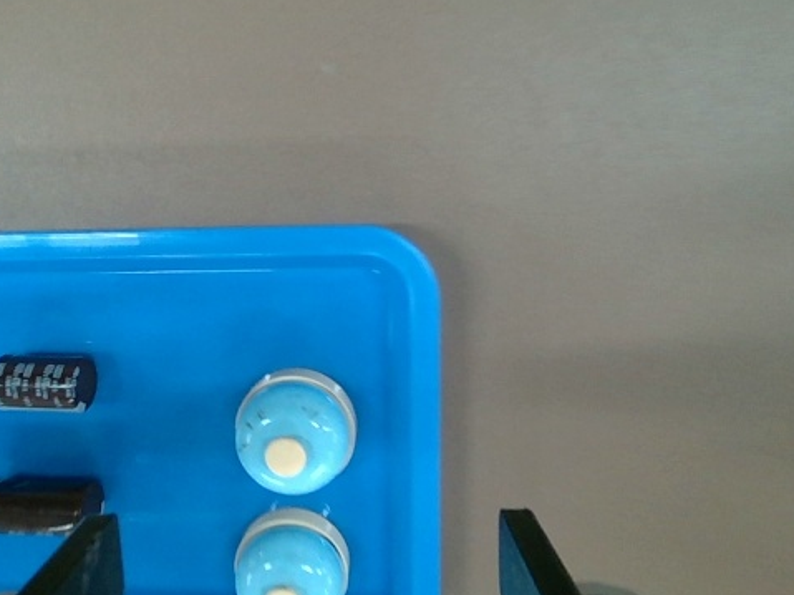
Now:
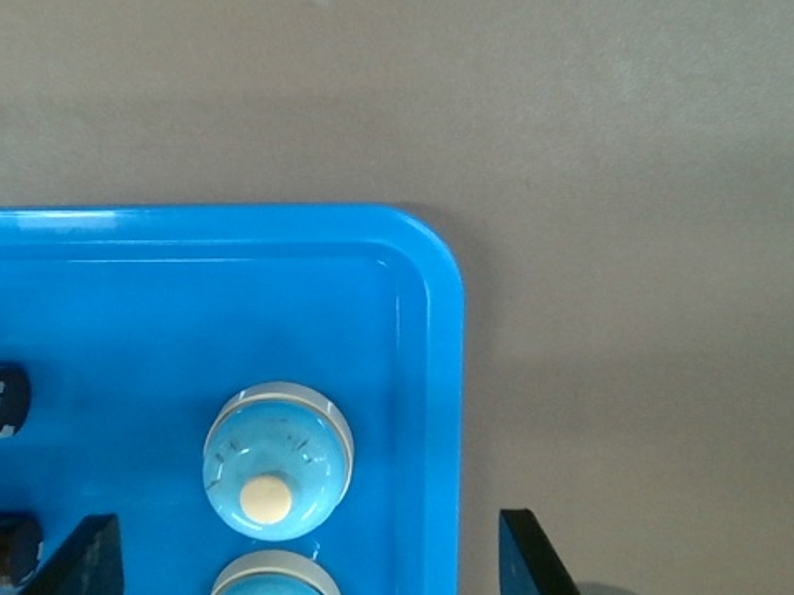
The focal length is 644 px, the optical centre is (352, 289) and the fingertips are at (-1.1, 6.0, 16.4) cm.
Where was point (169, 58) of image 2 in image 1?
[209, 113]
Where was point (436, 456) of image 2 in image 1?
[421, 430]
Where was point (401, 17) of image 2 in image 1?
[391, 80]
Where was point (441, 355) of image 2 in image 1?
[423, 347]
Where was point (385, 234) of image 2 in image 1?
[377, 249]
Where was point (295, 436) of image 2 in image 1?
[308, 408]
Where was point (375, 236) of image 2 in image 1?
[369, 250]
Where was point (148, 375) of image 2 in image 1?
[191, 363]
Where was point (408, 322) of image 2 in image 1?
[397, 320]
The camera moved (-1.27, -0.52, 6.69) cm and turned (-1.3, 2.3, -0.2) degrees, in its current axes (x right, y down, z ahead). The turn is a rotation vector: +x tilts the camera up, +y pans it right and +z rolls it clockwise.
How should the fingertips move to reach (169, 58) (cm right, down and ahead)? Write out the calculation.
Match in image 1: (209, 113)
Lens distortion: small
Without the rotation = (209, 113) rotated by (1.3, -2.3, 0.2) degrees = (181, 95)
Disparity in y = 95 - 58 = 37 px
Pixels from centre = 95 - 289 = -194 px
Depth = (focal length * move down - pixels from centre * move ahead) / disparity = (644 * (-0.52) - (-194) * 6.69) / 37 = (-334.88 - (-1297.86)) / 37 = 962.98 / 37 = 26.0 cm
Right of the camera = (x - centre x) * depth / focal length = (169 - 352) * 26.0 / 644 = -7.4 cm
Down from the camera = (y - centre y) * depth / focal length = (58 - 289) * 26.0 / 644 = -9.3 cm
From the fingertips = (right, down, depth) - fingertips = (-7.4, -9.3, 26.0) - (-1.1, 6.0, 16.4) = (-6.3, -15.3, 9.6) cm
Between the fingers? no
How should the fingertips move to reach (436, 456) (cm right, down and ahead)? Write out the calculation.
Match in image 1: (421, 430)
Lens distortion: small
Without the rotation = (421, 430) rotated by (1.3, -2.3, 0.2) degrees = (394, 414)
Disparity in x = 394 - 436 = -42 px
Pixels from centre = 394 - 352 = 42 px
Depth = (focal length * move right - pixels from centre * move ahead) / disparity = (644 * (-1.27) - 42 * 6.69) / (-42) = (-817.88 - 280.98) / (-42) = -1098.86 / (-42) = 26.2 cm
Right of the camera = (x - centre x) * depth / focal length = (436 - 352) * 26.2 / 644 = 3.4 cm
Down from the camera = (y - centre y) * depth / focal length = (456 - 289) * 26.2 / 644 = 6.8 cm
From the fingertips = (right, down, depth) - fingertips = (3.4, 6.8, 26.2) - (-1.1, 6.0, 16.4) = (4.5, 0.8, 9.8) cm
Between the fingers? no
